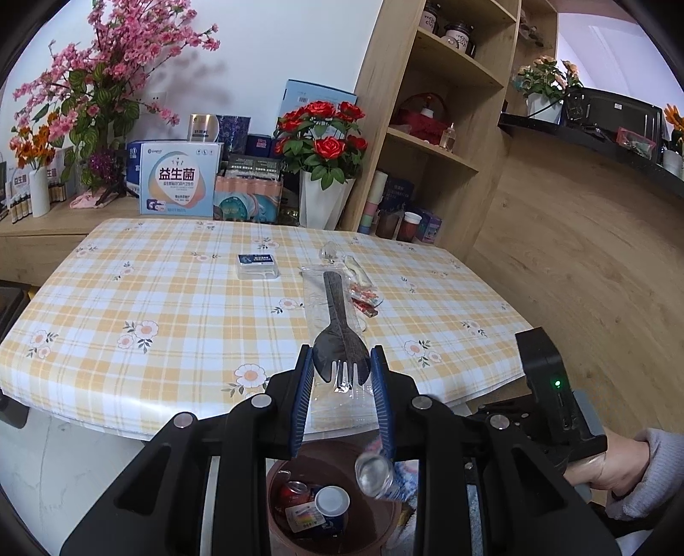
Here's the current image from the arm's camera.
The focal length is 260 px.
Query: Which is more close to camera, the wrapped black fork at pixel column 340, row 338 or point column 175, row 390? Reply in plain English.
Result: The wrapped black fork at pixel column 340, row 338 is in front.
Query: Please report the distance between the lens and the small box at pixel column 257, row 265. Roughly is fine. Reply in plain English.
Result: I'd estimate 19 inches.
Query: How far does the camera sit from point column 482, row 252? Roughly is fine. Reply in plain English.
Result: The depth is 37 inches.
